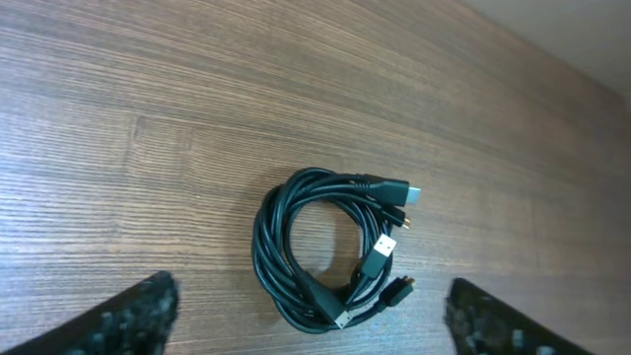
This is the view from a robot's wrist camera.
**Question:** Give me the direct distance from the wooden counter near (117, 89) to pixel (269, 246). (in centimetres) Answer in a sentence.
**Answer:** The segment joining the wooden counter near (117, 89) and pixel (269, 246) has a length of 15.2 centimetres.

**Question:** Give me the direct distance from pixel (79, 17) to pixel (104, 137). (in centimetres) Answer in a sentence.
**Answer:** The segment joining pixel (79, 17) and pixel (104, 137) has a length of 8.8 centimetres.

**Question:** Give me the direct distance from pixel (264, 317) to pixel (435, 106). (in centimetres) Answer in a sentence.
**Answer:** The segment joining pixel (264, 317) and pixel (435, 106) has a length of 30.1 centimetres.

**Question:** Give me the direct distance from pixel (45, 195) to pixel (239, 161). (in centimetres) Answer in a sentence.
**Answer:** The segment joining pixel (45, 195) and pixel (239, 161) has a length of 12.1 centimetres.

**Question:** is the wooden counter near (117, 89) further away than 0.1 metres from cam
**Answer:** yes

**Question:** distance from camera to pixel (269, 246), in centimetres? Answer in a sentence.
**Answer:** Pixel (269, 246) has a depth from the camera of 22.3 centimetres.

